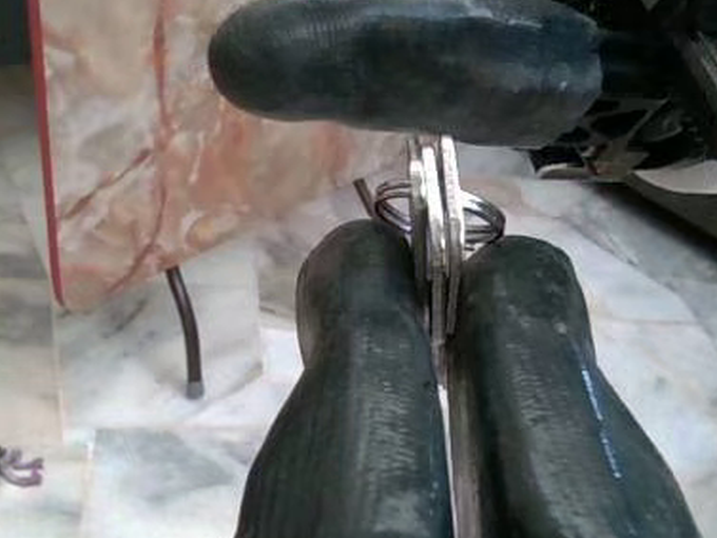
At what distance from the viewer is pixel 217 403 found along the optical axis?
3.715 feet

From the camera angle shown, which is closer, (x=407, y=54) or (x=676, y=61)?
(x=407, y=54)

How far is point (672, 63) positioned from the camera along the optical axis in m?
0.148

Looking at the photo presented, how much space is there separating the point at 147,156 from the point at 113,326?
0.414 m

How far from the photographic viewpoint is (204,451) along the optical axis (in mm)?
1065

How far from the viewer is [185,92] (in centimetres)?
88.4

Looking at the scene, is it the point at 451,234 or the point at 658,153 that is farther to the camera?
the point at 658,153

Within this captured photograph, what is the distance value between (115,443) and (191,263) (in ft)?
1.301

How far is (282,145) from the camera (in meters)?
1.073

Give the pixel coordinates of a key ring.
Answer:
(432,206)

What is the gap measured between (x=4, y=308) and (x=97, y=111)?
0.524 metres

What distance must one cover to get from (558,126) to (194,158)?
845 mm

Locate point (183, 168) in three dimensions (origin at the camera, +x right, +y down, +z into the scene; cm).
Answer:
(-21.4, -12.4, 94.1)

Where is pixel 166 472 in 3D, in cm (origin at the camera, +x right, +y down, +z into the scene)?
(-25.5, 26.9, 103.0)

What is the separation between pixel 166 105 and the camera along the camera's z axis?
34.33 inches

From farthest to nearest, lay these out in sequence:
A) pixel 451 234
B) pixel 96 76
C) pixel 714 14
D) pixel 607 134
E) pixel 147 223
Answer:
pixel 147 223 → pixel 96 76 → pixel 607 134 → pixel 714 14 → pixel 451 234

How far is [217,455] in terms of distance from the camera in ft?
3.501

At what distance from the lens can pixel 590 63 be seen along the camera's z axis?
0.140 meters
